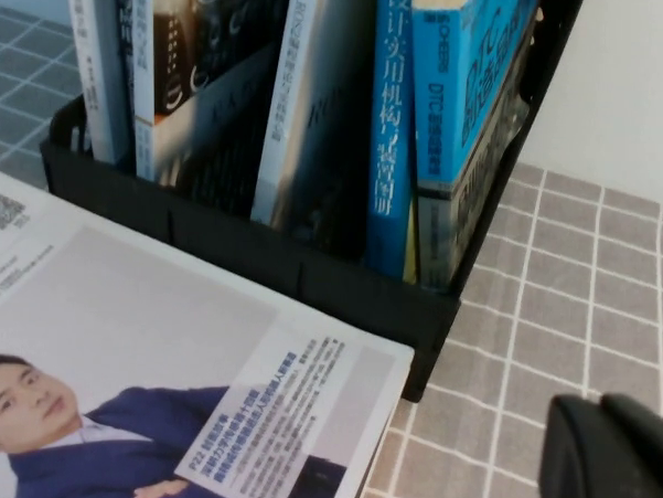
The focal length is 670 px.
Query: From where this photo was taken, how far away is the grid cloth seen at x=553, y=293? Report lengths in mm. Answer in JSON.
Result: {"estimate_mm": 494}
Query: What distance is point x=226, y=328 from the camera at? Report lengths in mm. Answer in JSON.
Result: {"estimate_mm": 363}
Query: Depth comparison between point x=442, y=140 and point x=424, y=423: which is farther? Answer in JSON.
Result: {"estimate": "point x=424, y=423"}
Query: What's the distance from my viewpoint to point x=140, y=272? Report lengths in mm. Answer in JSON.
Result: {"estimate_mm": 381}
Query: Say the depth of point x=571, y=443. Report lengths in mm. Answer in JSON.
Result: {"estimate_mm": 100}
Query: I'd like the distance from the camera to point x=77, y=318. Report lengths in mm. Answer in JSON.
Result: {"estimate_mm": 354}
